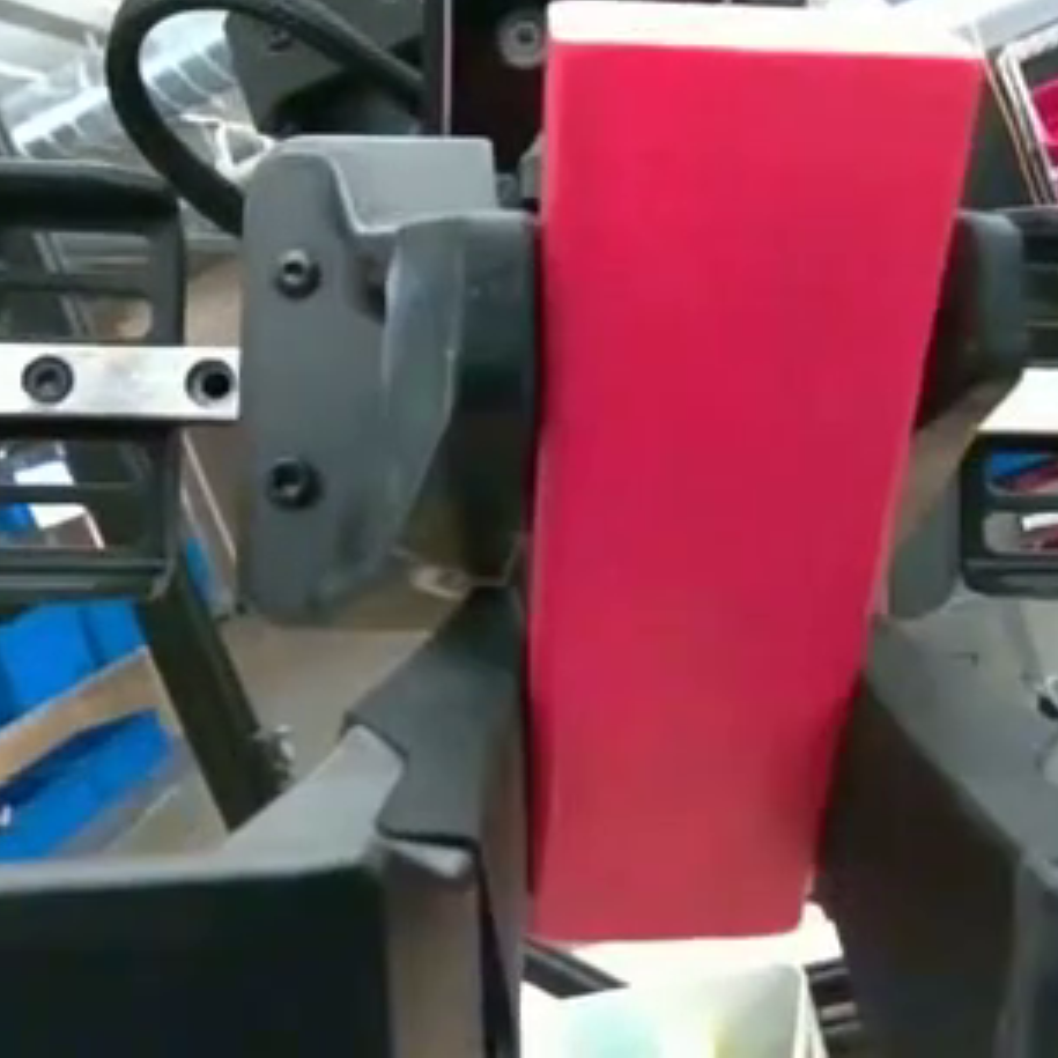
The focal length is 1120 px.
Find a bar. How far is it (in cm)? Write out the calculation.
Pixel: (716, 435)
Edges: (539, 469), (899, 481)
Size in the image = sqrt((899 - 539)**2 + (481 - 469)**2) = 360 px
True size ~ 2.7 cm
Depth = focal length * true size / size in the image = 1120 * 2.7 / 360 = 8.4 cm
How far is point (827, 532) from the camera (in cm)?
8.6
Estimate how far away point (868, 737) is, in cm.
9.0
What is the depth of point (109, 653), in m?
3.904
